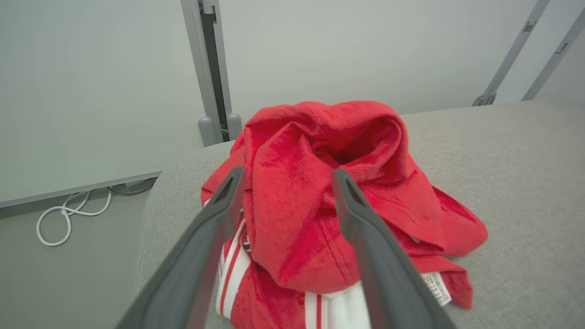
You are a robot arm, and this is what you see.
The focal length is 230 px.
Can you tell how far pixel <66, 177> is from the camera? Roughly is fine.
59 centimeters
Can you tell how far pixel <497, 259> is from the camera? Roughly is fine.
21 centimeters
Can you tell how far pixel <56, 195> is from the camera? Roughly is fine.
61 centimeters
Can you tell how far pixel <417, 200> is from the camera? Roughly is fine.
17 centimeters
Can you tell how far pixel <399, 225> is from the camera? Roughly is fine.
16 centimeters
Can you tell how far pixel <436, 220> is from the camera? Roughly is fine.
17 centimeters
